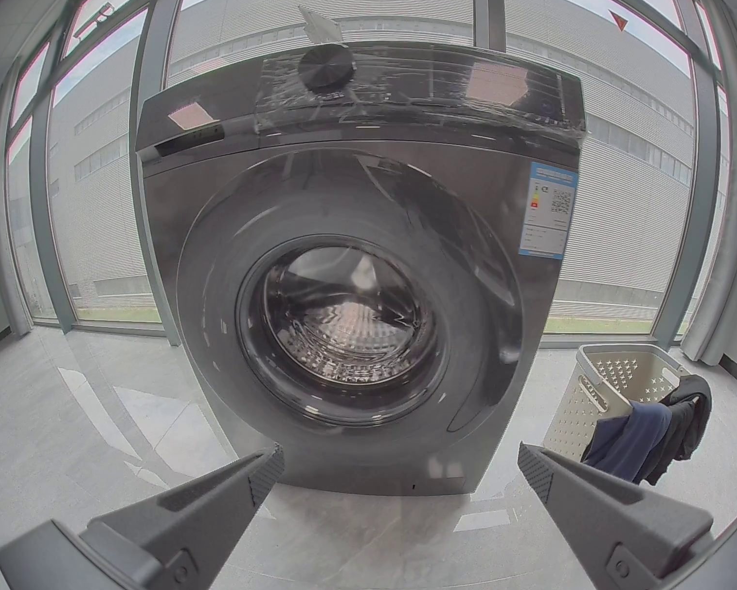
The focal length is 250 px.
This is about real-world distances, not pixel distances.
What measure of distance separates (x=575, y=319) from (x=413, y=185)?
139.4cm

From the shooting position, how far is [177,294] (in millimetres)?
333

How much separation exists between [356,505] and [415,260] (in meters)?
0.589

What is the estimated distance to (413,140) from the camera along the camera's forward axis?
0.242 metres

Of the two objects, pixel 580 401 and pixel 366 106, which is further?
pixel 580 401

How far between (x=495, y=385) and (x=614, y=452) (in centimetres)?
33.2

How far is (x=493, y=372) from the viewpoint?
1.107 ft

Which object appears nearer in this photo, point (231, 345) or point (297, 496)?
point (231, 345)

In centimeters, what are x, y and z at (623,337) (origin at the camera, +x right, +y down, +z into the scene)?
(155.2, 22.2, 107.5)

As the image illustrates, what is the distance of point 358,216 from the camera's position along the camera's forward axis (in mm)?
287

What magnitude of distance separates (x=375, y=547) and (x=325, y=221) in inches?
25.22

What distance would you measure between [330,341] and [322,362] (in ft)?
0.146

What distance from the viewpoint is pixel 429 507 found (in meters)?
0.472

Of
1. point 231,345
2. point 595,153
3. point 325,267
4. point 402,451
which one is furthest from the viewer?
point 595,153

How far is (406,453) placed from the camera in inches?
16.75

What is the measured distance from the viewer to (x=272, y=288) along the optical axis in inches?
13.76

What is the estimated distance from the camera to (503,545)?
35.0 centimetres

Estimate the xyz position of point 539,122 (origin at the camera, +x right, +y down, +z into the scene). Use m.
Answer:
(0.175, -0.190, 0.206)

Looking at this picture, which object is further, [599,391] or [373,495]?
[373,495]

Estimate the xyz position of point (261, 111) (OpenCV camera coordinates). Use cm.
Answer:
(-12.0, -20.2, 23.9)

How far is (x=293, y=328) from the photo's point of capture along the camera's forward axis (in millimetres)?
377

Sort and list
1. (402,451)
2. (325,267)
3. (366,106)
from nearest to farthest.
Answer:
1. (366,106)
2. (325,267)
3. (402,451)

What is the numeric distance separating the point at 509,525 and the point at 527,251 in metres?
0.624
